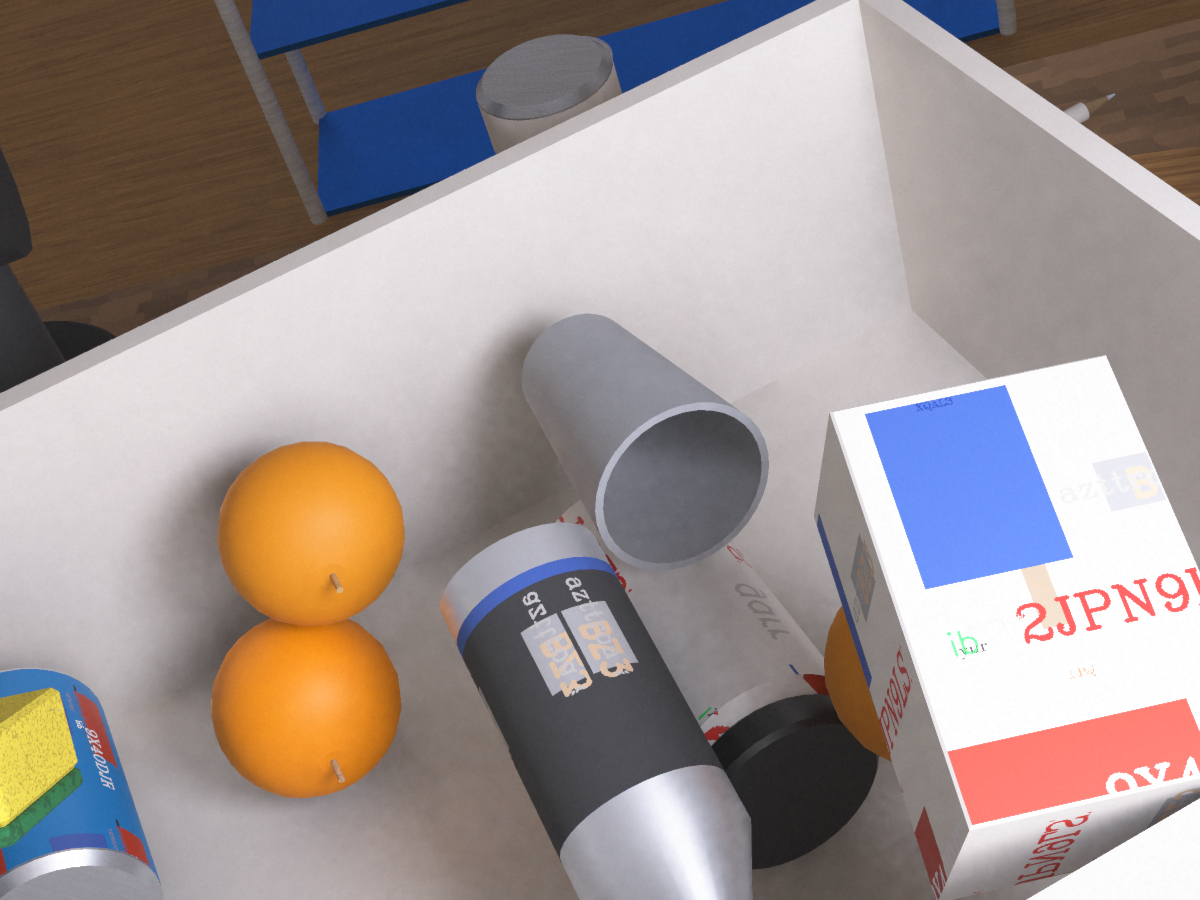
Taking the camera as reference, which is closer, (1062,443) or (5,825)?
(1062,443)

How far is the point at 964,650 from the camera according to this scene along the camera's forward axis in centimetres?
45.9

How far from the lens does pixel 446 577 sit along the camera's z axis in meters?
0.798

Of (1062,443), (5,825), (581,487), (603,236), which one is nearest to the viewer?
(1062,443)

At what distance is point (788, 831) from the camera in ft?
2.084

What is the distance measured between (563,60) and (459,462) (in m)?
0.203

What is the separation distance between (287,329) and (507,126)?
0.182m

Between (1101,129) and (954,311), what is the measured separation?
0.183 m

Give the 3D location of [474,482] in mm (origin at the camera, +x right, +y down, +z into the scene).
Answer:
(-55, 14, 795)

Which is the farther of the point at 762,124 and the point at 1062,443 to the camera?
the point at 762,124

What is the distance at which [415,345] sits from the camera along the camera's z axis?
0.741m

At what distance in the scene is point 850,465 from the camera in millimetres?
487

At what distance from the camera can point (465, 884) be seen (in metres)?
0.680

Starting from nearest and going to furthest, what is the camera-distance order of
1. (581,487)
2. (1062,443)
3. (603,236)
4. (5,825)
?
(1062,443) < (5,825) < (581,487) < (603,236)

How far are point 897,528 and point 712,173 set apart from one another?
0.311 metres

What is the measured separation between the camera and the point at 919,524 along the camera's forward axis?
47.8 cm

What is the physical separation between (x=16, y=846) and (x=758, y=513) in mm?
325

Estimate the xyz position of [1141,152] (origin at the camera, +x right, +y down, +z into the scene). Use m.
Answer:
(0.266, -0.146, 0.898)

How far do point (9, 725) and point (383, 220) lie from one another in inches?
9.70

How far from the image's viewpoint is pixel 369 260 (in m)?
0.709

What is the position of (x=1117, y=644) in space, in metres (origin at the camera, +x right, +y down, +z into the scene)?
(0.130, 0.049, 0.459)

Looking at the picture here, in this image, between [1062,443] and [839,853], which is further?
[839,853]

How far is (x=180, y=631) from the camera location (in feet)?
2.535
